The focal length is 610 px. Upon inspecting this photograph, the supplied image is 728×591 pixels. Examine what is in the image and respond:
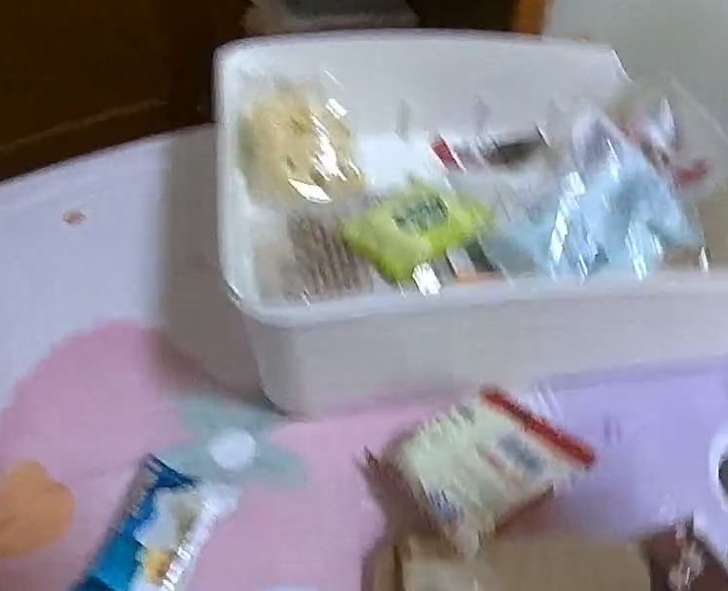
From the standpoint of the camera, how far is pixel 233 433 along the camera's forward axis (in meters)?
0.281

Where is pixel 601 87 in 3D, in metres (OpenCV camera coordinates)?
(0.183, -0.177, 0.442)

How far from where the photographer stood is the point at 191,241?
1.224 ft

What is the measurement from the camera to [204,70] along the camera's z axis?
1.401m

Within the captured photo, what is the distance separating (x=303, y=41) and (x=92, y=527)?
0.319 m

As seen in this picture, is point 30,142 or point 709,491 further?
point 30,142

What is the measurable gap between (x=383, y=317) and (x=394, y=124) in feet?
0.827

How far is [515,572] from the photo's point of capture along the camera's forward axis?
22.3 centimetres

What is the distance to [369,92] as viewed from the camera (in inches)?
16.55

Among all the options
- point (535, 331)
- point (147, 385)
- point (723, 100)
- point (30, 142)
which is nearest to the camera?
point (535, 331)

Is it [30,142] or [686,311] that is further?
[30,142]

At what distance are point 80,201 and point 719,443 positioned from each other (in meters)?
0.444

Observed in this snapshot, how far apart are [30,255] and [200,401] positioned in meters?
0.184

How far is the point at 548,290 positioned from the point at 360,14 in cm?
103.7

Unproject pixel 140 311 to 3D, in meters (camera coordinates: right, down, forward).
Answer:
(-0.128, 0.004, 0.333)

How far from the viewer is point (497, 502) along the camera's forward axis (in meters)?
0.233

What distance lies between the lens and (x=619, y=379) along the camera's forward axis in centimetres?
31.2

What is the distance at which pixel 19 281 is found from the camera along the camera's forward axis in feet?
1.153

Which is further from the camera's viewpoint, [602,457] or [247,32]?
[247,32]

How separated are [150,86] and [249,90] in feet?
3.765

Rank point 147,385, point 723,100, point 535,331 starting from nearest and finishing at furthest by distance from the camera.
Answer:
point 535,331
point 147,385
point 723,100

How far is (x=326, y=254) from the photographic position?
0.991 ft

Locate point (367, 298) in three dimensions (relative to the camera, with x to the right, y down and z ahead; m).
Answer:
(0.001, 0.001, 0.224)
